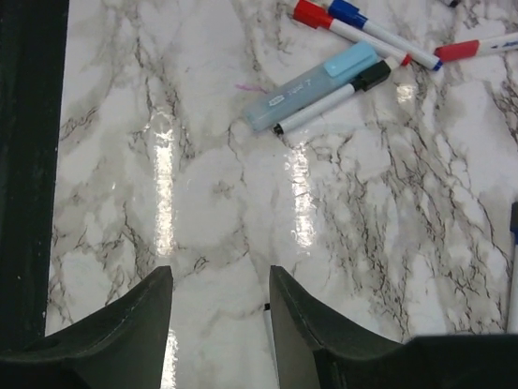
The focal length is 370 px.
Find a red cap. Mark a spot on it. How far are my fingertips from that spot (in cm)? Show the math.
Where the fingertips would meet: pixel (219, 275), depth ≈ 14.9 cm
Red cap: pixel (460, 51), depth ≈ 29.3 cm
Forward = object depth - fingertip depth = 29.3 - 14.9 = 14.4 cm
Right of the fingertips ≈ 18.8 cm
Down from the fingertips ≈ -16.1 cm
Total distance = √(forward² + right² + down²) = √(14.4² + 18.8² + (-16.1)²) = 28.6 cm
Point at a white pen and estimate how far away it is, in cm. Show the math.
Pixel: (378, 72)
Edge pixels: (276, 134), (396, 62)
Apparent size = √((396 - 276)² + (134 - 62)²) = 140 px
Actual size ≈ 11.6 cm
Depth = focal length × actual size / apparent size = 370 × 11.6 / 140 = 30.7 cm
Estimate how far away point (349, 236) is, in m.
0.282
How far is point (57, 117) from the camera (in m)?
0.318
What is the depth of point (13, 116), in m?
0.321
